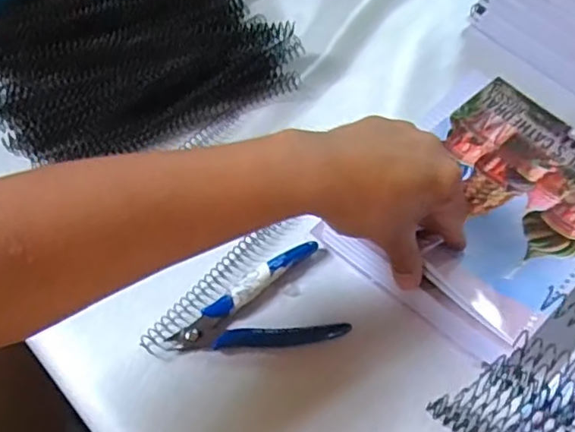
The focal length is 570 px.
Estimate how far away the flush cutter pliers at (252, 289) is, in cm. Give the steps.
Edge pixels: (167, 342), (350, 325)
Real span across the line of sight ≈ 12.5 cm
Span in pixels = √((350 − 167)² + (342 − 325)²) = 184 px
Depth = focal length × real span ÷ span in pixels = 570 × 12.5 ÷ 184 = 38.7 cm
